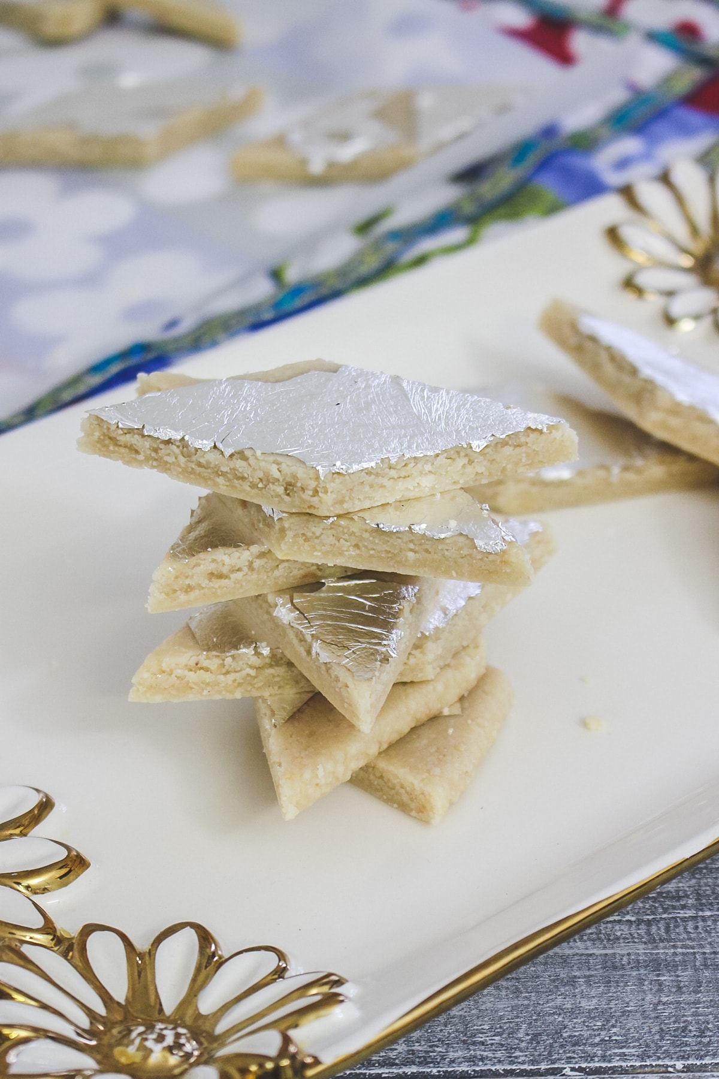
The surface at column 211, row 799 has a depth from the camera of 21.2 cm.
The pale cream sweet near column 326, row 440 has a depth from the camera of 19.8 cm.
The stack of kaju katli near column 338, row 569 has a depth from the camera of 21.0 cm.
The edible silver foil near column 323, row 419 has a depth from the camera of 20.2 cm.
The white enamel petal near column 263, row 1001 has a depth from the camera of 18.3 cm.
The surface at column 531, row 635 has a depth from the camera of 24.1 cm.
